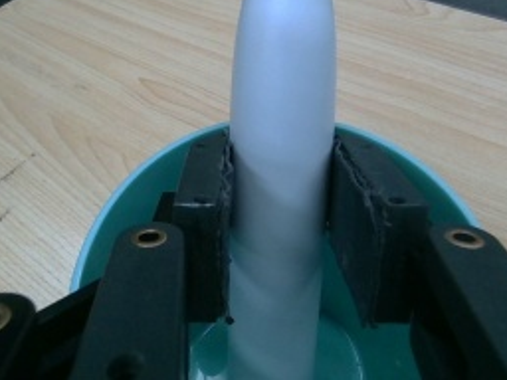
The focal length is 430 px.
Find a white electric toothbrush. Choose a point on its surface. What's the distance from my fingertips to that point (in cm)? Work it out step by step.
Where the fingertips would meet: at (277, 167), depth ≈ 11.2 cm
White electric toothbrush: at (286, 56), depth ≈ 8.3 cm
Ahead = object depth - fingertip depth = 8.3 - 11.2 = -2.9 cm
Right of the fingertips ≈ 0.0 cm
Down from the fingertips ≈ -2.3 cm
Total distance = √(ahead² + right² + down²) = √((-2.9)² + 0.0² + (-2.3)²) = 3.7 cm
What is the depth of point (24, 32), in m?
0.32
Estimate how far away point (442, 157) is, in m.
0.23
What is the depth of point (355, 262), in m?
0.08
